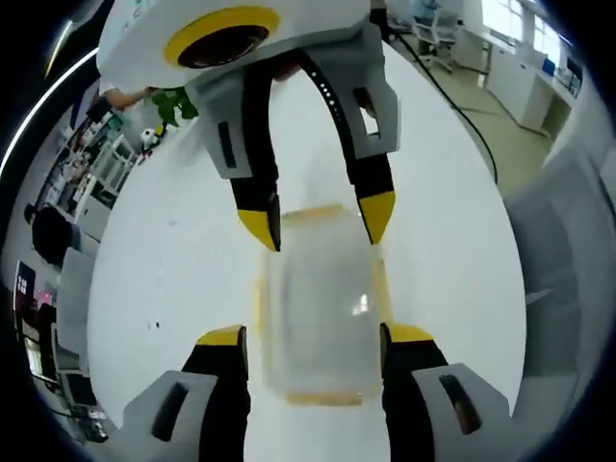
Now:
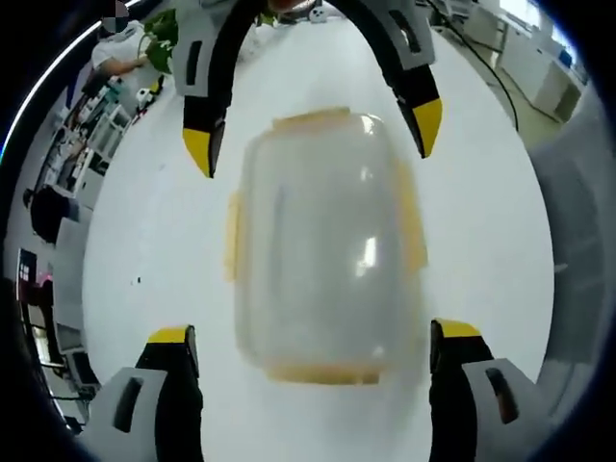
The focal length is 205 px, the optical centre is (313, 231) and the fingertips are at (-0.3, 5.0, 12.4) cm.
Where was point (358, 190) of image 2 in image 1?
[350, 263]
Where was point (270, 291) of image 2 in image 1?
[287, 342]
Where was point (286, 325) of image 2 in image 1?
[300, 366]
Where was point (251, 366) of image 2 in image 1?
[274, 395]
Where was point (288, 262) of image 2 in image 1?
[298, 321]
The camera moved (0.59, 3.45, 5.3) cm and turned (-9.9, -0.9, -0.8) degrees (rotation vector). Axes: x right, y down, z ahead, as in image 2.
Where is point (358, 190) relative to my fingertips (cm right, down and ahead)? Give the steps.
In image 1: (350, 263)
Lens distortion: small
With the camera's turn undone = (350, 263) rotated by (9.9, 0.9, 0.8) degrees = (353, 228)
Disparity in y = 228 - 190 = 38 px
Pixels from centre = 228 - 231 = -3 px
Depth = (focal length * move down - pixels from centre * move ahead) / disparity = (205 * 3.45 - (-3) * 5.3) / 38 = (707.25 - (-15.9)) / 38 = 723.15 / 38 = 19.0 cm
Right of the camera ~ 4.3 cm
Down from the camera ~ -4.0 cm
From the fingertips = (right, down, depth) - fingertips = (4.3, -4.0, 19.0) - (-0.3, 5.0, 12.4) = (4.6, -9.0, 6.6) cm
Between the fingers? no
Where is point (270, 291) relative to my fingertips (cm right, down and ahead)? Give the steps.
In image 1: (287, 342)
Lens distortion: too large to triangulate
Depth by eye ~ 18.3 cm
Right of the camera ~ -3.9 cm
Down from the camera ~ 5.6 cm
From the fingertips = (right, down, depth) - fingertips = (-3.9, 5.6, 18.3) - (-0.3, 5.0, 12.4) = (-3.6, 0.6, 5.9) cm
Between the fingers? no
